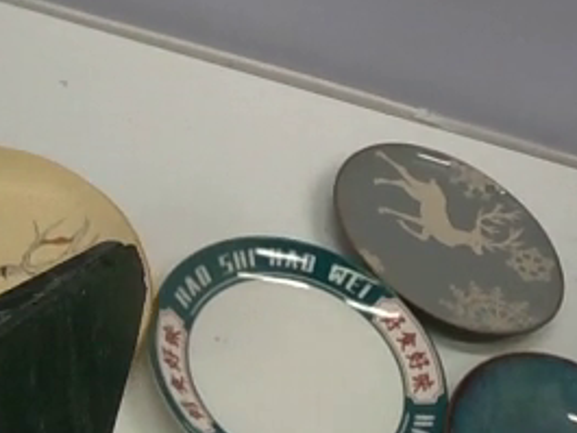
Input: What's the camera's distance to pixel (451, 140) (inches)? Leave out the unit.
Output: 33.2
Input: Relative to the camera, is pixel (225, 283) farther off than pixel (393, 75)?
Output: No
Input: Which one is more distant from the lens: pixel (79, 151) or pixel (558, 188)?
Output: pixel (558, 188)
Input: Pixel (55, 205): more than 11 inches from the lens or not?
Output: Yes
